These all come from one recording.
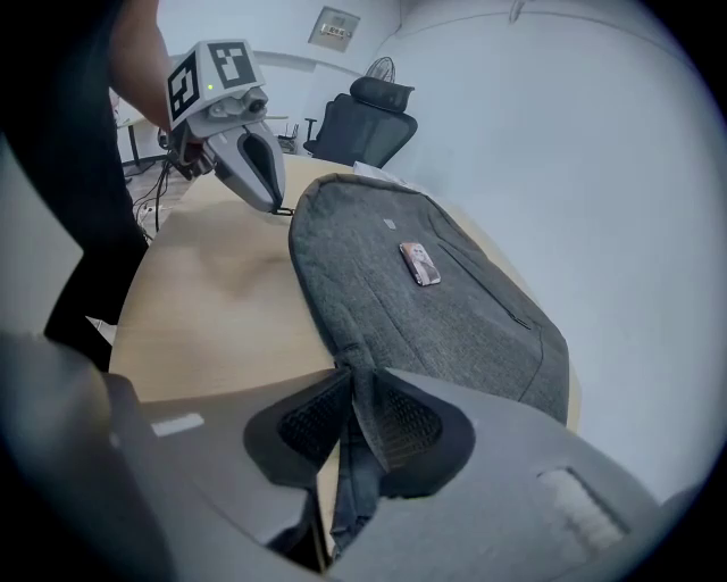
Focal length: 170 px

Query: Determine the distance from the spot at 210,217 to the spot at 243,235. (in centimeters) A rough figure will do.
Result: Approx. 7 cm.
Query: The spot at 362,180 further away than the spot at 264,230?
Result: Yes.
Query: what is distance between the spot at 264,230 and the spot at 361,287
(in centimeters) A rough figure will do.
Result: Approx. 15 cm.
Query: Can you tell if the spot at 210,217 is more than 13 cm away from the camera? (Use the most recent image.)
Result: Yes.
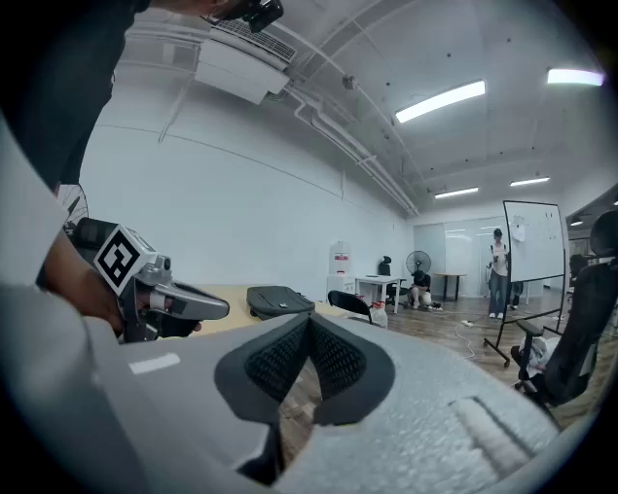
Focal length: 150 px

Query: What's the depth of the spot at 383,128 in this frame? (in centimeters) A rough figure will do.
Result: Approx. 215 cm.
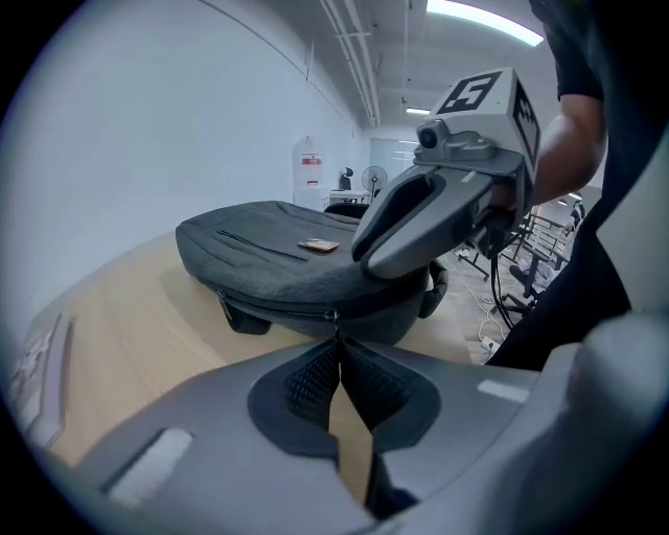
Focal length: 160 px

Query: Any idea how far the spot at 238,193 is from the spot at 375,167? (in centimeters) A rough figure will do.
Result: Approx. 391 cm.
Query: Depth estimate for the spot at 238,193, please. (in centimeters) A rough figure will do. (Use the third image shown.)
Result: Approx. 84 cm.
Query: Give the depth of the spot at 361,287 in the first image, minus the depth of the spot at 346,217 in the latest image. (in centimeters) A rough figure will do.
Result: -21 cm.
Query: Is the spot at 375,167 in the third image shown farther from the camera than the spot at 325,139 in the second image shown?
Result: Yes.
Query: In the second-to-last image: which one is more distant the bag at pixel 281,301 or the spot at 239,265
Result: The spot at 239,265.
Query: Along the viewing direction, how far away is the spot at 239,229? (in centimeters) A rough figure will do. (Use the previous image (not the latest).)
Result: Approx. 135 cm.
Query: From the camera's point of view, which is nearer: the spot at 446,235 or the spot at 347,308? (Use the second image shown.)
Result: The spot at 347,308.
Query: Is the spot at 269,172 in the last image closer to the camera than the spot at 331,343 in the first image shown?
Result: No.
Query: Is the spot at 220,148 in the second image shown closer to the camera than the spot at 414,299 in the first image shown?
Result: No.
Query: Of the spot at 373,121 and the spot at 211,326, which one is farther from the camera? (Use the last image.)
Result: The spot at 373,121.
